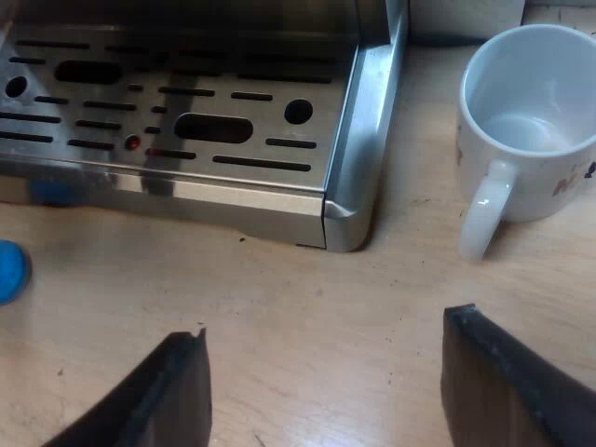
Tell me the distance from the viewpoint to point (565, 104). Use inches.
13.9 in.
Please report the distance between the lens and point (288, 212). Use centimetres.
35.3 cm.
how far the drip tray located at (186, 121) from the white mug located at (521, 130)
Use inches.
9.0 in.
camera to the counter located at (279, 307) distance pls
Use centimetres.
38.8 cm.
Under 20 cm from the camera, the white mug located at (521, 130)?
No.
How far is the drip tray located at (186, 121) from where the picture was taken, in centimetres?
39.1 cm.
